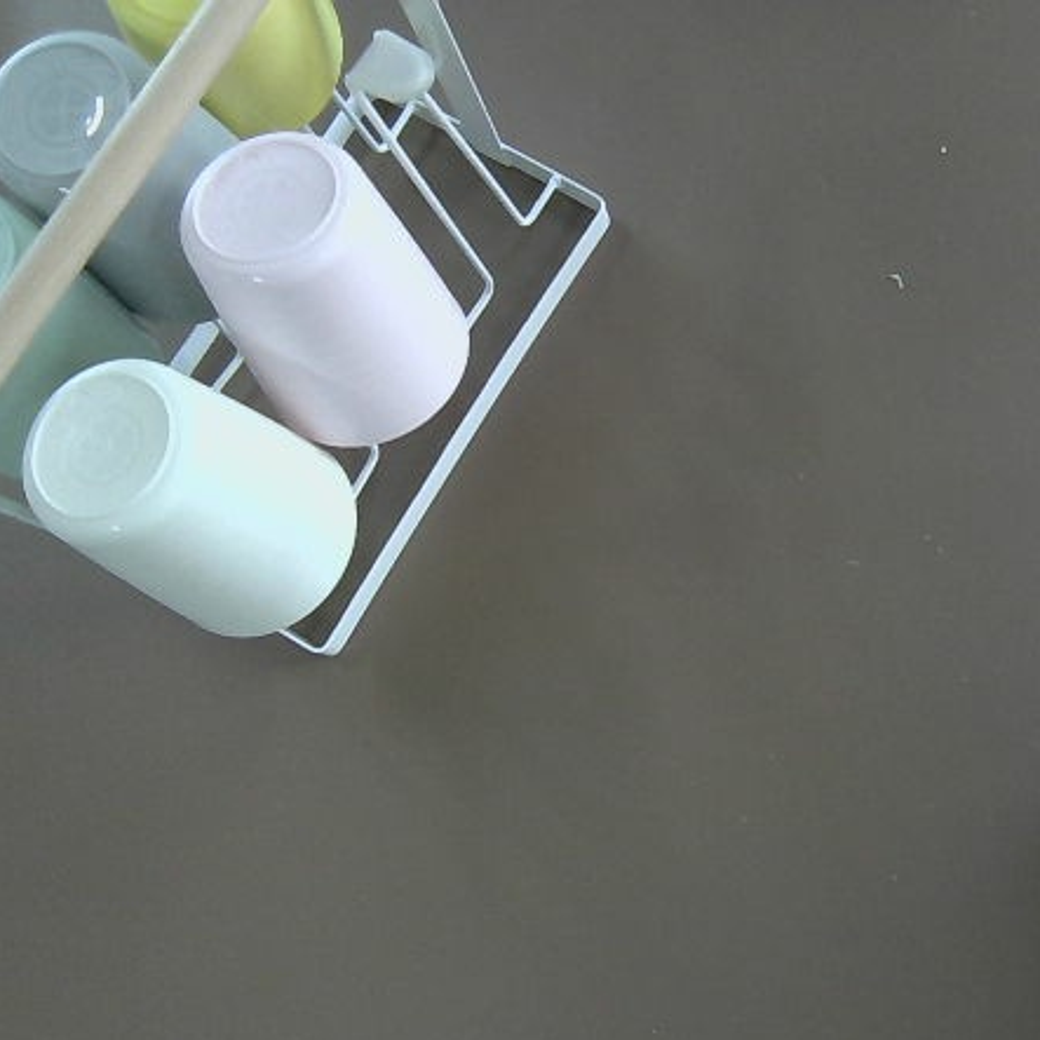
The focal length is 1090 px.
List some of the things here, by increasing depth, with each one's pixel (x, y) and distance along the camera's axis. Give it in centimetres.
white cup: [188, 494]; 31.4 cm
white cup: [353, 336]; 34.3 cm
yellow cup: [287, 69]; 39.9 cm

